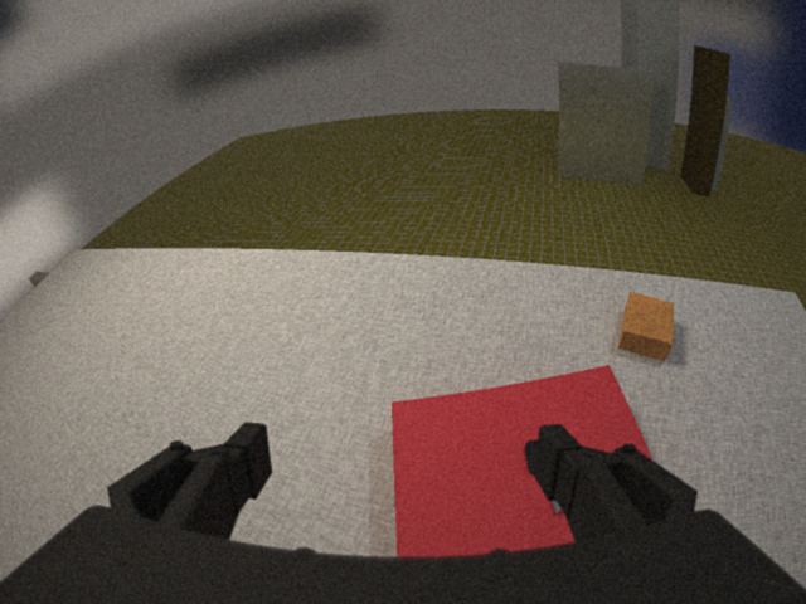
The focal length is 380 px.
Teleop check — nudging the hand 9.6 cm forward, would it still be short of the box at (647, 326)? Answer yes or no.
yes
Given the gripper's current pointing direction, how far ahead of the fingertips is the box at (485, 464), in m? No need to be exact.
0.10 m
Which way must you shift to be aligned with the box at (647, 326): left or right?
right
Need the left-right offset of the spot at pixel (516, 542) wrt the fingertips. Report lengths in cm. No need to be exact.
right: 7 cm
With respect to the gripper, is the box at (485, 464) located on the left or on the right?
right
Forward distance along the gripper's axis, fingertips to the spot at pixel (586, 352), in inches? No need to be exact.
8 in
